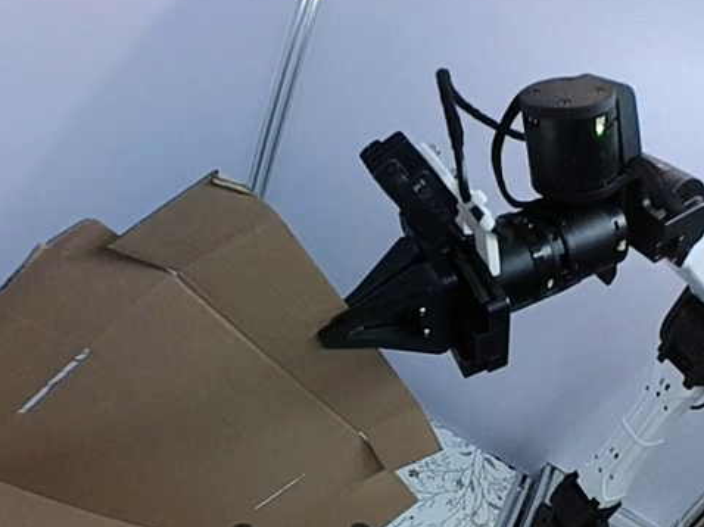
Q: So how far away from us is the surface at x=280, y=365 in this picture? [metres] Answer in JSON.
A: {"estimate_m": 0.298}
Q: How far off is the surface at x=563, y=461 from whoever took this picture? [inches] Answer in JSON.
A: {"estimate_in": 30.9}
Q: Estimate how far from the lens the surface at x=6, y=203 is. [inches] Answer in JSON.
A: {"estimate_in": 21.5}
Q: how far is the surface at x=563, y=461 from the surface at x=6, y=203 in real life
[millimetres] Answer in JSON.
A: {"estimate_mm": 961}
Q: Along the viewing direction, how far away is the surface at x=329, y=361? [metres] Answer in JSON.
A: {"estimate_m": 0.314}
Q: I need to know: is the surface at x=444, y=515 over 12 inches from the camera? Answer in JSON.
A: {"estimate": true}
